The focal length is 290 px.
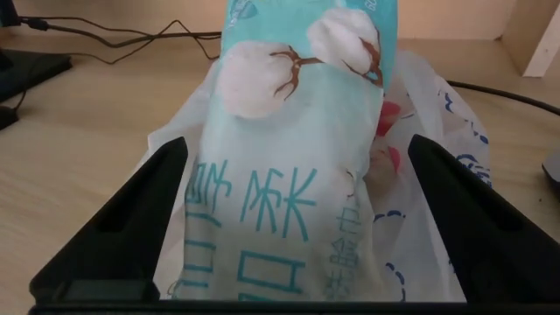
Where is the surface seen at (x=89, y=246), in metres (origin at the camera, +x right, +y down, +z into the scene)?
(-0.048, 0.023, 0.073)

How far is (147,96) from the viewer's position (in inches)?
18.43

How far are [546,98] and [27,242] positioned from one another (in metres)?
0.566

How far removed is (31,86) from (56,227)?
39.4 cm

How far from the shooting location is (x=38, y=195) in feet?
1.035

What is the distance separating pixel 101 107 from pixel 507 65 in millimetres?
586

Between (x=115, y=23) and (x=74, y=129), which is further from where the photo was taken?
(x=115, y=23)

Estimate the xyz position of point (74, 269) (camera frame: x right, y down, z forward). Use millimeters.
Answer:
(-48, 26, 68)

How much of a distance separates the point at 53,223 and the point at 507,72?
54.5 cm

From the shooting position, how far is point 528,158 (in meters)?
0.274

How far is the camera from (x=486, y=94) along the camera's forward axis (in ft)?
1.126

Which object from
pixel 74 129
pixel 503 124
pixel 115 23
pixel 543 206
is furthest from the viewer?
pixel 115 23

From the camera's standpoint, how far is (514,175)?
26.0cm

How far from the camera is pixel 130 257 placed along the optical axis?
0.076m

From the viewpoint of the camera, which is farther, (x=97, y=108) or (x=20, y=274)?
(x=97, y=108)

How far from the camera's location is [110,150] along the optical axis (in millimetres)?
366

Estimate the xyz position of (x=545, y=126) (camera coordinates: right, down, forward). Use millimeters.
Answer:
(284, -33, 301)

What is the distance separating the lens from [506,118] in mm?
314

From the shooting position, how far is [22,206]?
305 millimetres

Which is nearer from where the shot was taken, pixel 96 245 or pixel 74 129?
pixel 96 245

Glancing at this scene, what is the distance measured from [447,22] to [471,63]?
0.235ft

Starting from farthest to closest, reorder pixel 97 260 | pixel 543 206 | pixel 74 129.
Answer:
pixel 74 129, pixel 543 206, pixel 97 260

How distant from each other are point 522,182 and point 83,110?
57.3cm
